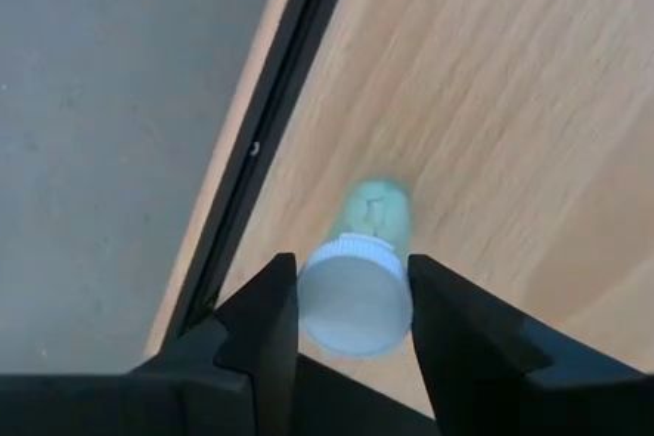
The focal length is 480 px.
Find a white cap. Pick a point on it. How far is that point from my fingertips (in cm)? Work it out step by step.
Where the fingertips would meet: pixel (355, 283), depth ≈ 11.0 cm
White cap: pixel (355, 293), depth ≈ 9.9 cm
Forward = object depth − fingertip depth = 9.9 − 11.0 = -1.1 cm
Right of the fingertips ≈ -0.1 cm
Down from the fingertips ≈ 0.0 cm
Total distance = √(forward² + right² + down²) = √((-1.1)² + (-0.1)² + 0.0²) = 1.1 cm
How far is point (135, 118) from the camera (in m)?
1.05
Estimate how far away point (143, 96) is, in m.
1.03
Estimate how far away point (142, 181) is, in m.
1.08
